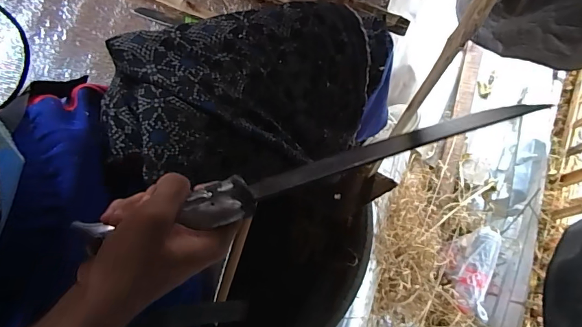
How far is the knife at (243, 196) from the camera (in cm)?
31.4
